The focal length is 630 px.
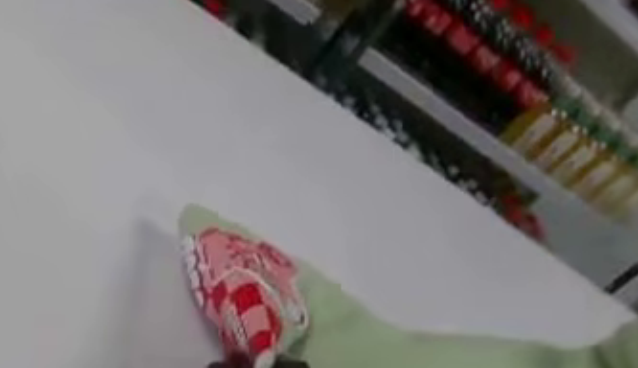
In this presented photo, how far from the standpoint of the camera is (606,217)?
1.677 metres

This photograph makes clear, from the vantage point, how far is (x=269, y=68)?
0.522m

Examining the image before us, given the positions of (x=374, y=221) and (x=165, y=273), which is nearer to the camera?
(x=165, y=273)

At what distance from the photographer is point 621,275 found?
1.649 m

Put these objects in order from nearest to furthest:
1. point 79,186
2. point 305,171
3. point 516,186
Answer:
point 79,186 → point 305,171 → point 516,186

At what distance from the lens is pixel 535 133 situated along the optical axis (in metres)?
1.526

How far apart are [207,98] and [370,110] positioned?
114.5 centimetres

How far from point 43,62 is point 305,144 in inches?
8.12

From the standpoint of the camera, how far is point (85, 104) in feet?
1.000

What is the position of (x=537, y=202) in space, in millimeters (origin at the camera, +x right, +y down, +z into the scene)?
(629, 57, 1976)

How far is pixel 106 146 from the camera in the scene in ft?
0.960

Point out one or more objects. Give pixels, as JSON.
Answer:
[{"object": "logo", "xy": [244, 286]}]

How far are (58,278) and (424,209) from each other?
37.5 centimetres

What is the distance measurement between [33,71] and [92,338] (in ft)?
0.494

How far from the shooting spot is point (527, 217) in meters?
1.740

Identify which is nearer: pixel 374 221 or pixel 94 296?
pixel 94 296

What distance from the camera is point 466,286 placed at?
48.6 cm

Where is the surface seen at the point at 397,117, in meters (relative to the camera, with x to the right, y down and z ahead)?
(0.189, -0.164, 1.651)
